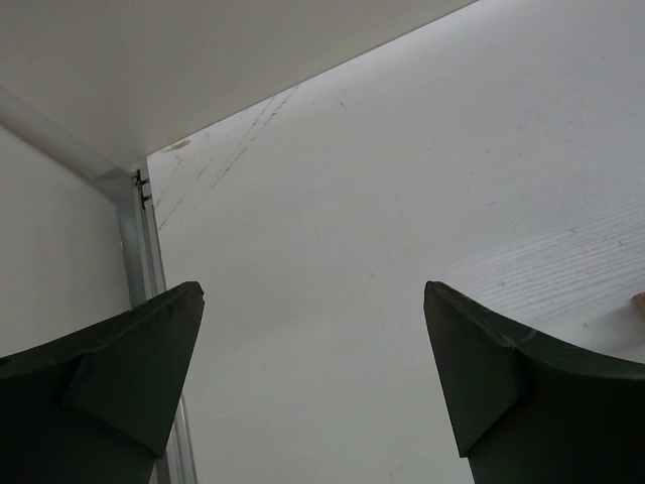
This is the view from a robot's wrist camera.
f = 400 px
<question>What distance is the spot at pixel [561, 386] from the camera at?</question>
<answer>I'd estimate 2.4 in.</answer>
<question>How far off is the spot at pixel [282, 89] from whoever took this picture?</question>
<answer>I'd estimate 21.5 in.</answer>
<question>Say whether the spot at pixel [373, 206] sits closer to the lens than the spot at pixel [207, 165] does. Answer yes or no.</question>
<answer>Yes.</answer>
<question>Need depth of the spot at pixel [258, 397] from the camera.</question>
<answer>About 16.6 in.</answer>
